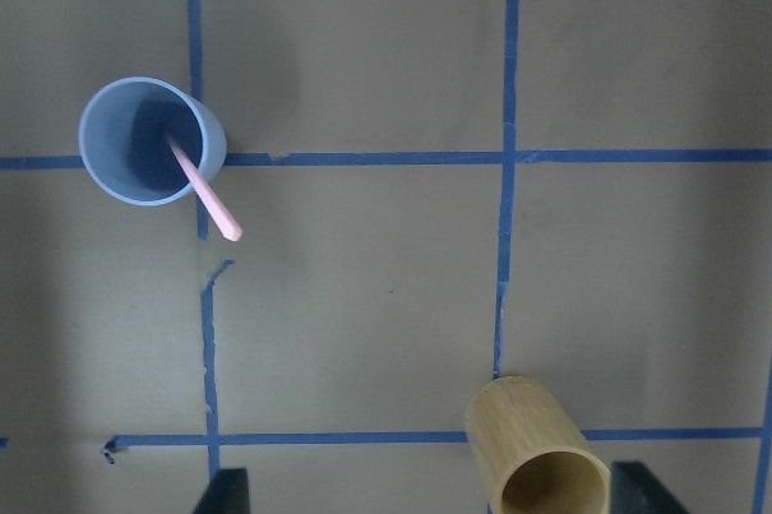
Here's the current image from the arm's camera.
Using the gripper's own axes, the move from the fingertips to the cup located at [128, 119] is 18.9cm to the left, 12.9cm up and 26.7cm forward.
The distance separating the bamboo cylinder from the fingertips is 34.0cm.
